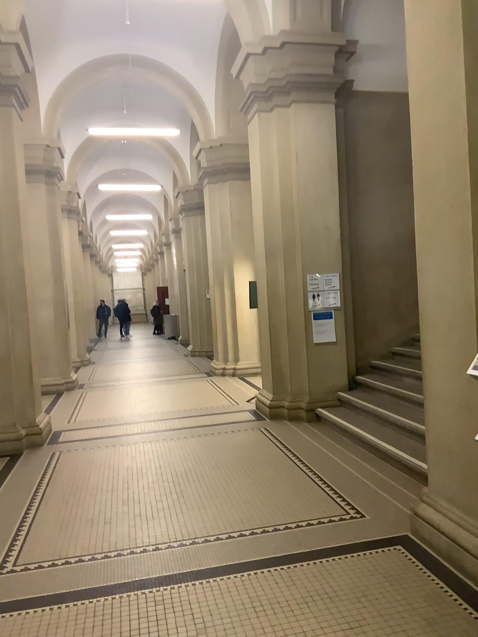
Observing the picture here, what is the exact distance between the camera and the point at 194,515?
3.86 meters

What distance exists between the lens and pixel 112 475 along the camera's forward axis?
478 centimetres

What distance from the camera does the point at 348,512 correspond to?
3.74 m

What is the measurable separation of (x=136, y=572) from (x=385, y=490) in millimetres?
2004

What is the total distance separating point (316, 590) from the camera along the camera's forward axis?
2.80 meters

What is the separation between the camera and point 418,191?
10.2 feet

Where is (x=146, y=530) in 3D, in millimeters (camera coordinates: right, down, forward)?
(-628, 1509, 3646)

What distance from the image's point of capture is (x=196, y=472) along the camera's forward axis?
477 centimetres

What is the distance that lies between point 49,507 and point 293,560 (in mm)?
2057

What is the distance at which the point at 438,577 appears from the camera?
285 centimetres

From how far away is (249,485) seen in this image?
14.4 feet

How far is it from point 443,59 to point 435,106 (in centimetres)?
24

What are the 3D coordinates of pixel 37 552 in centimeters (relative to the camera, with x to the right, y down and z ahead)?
(-129, 155, 340)

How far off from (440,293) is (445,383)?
53 cm

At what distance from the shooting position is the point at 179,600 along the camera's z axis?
277 cm

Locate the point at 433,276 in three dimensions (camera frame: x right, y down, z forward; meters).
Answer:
(1.15, -0.21, 3.12)
